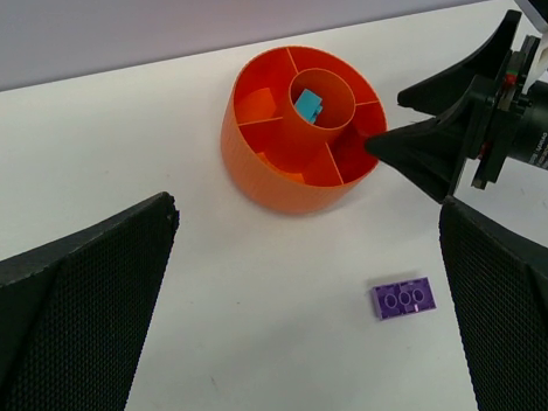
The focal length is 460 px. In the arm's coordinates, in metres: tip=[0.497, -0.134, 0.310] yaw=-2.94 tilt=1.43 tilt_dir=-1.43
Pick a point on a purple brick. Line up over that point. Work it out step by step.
Purple brick: at (396, 299)
Where the gripper would land: (199, 333)
Error right in the picture ≈ 0.183 m
Error up in the picture ≈ 0.040 m
Picture right, in the arm's axes = (cos(yaw), sin(yaw)) = (cos(-2.94), sin(-2.94)) = (-0.980, -0.200)
Picture up, in the arm's axes = (-sin(yaw), cos(yaw)) = (0.200, -0.980)
Move = error right × picture right + error up × picture up = 0.183 × (-0.980, -0.200) + 0.040 × (0.200, -0.980) = (-0.171, -0.076) m
Goal = tip + move = (0.497, -0.134) + (-0.171, -0.076) = (0.326, -0.210) m
Length of the move = √((-0.171)² + (-0.076)²) = 0.187 m
Lined up before moving (within 0.02 m)? 0.187 ≥ 0.02, so no
